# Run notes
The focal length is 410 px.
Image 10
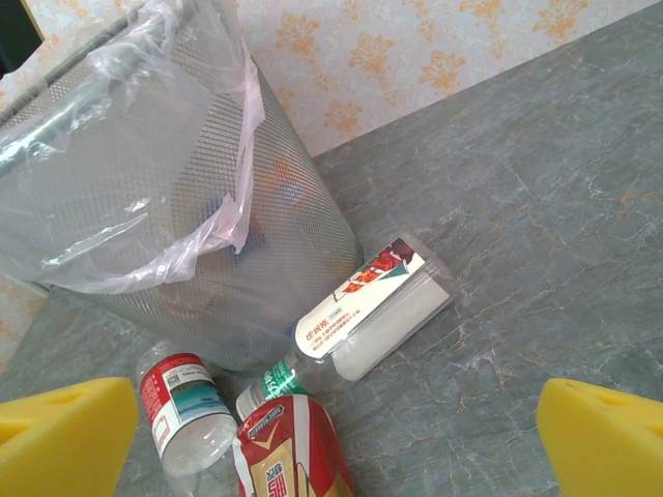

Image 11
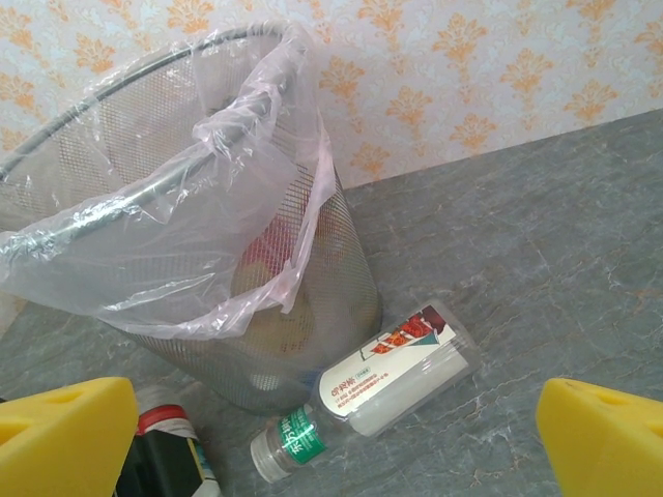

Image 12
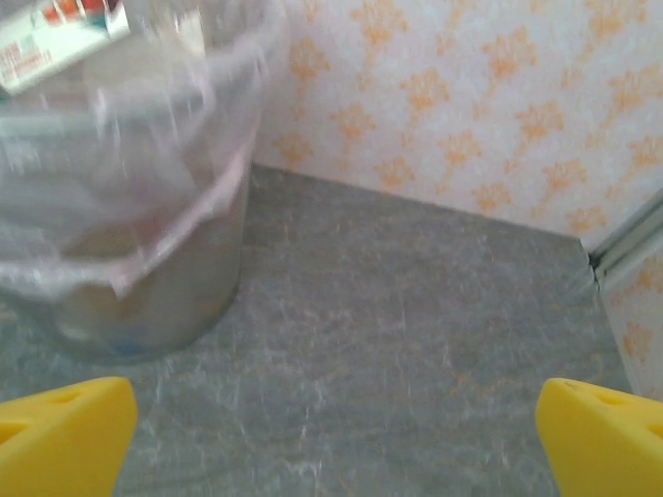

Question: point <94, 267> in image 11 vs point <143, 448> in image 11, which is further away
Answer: point <143, 448> in image 11

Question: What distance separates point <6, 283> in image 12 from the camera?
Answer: approximately 190 millimetres

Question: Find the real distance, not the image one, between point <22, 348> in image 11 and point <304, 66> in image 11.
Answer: approximately 674 millimetres

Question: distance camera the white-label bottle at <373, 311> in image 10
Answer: approximately 306 millimetres

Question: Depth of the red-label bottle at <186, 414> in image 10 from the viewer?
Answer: approximately 336 millimetres

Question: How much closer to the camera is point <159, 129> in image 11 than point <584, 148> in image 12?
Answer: 96 millimetres

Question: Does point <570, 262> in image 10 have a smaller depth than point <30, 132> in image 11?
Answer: yes

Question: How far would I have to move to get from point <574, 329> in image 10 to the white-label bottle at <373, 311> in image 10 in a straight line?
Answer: approximately 144 millimetres

